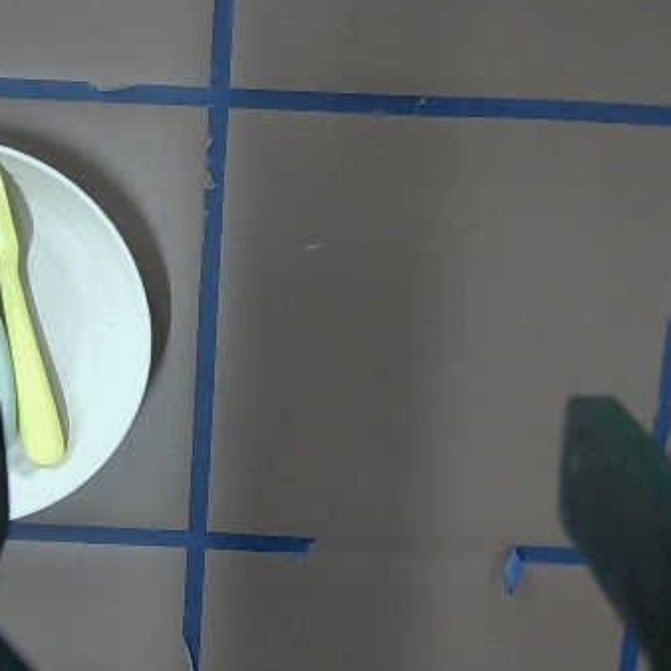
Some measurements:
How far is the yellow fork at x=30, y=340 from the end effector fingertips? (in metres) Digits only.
0.331
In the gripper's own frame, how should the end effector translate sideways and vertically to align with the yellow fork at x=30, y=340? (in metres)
left by 0.112, down by 0.096
